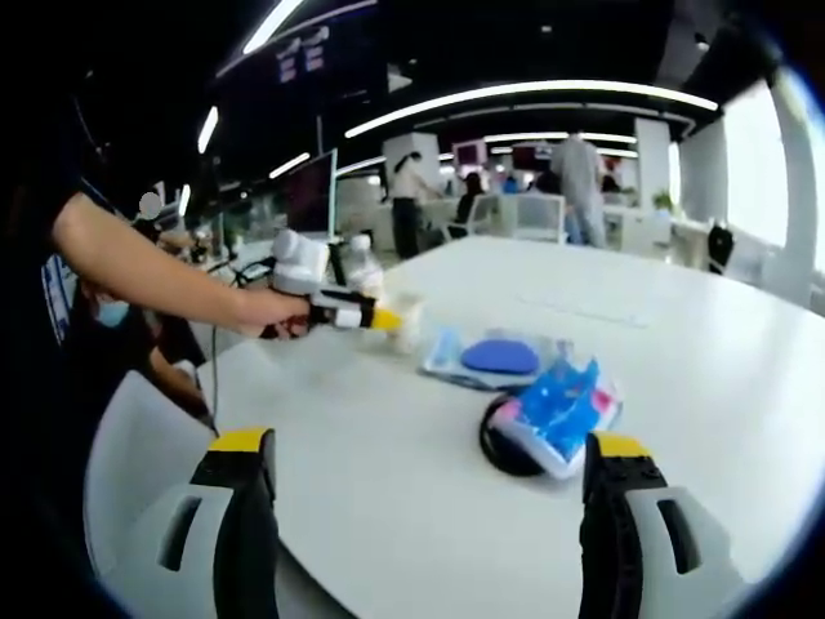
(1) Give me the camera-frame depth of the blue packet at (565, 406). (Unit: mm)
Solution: Roughly 241 mm.
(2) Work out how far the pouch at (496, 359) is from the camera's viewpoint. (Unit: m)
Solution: Looks like 0.375 m.
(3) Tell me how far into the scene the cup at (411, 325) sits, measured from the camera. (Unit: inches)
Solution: Approximately 16.9 in.
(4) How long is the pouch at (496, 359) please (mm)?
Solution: About 111 mm, I think.
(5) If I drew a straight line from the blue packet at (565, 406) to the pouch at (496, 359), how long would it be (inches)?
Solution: About 5.6 in.
